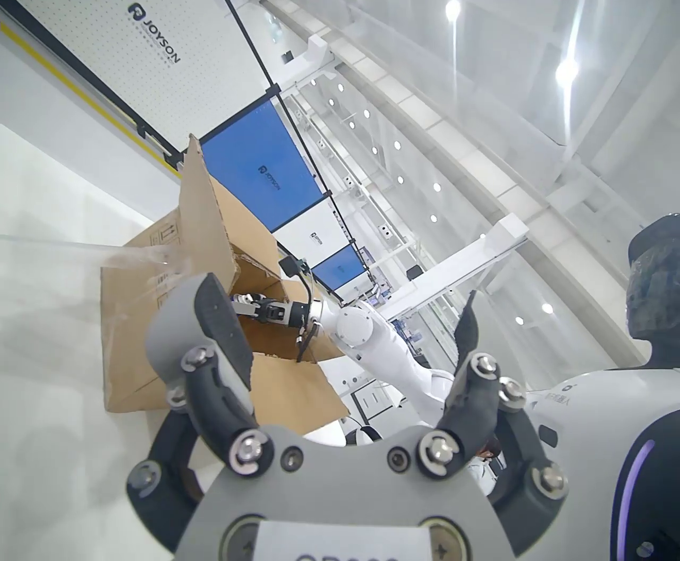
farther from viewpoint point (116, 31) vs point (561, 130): Point (561, 130).
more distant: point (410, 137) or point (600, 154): Point (410, 137).
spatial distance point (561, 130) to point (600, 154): 71 cm.
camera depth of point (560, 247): 415 cm.
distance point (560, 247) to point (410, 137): 401 cm.
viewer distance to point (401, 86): 585 cm.
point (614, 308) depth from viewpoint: 368 cm.
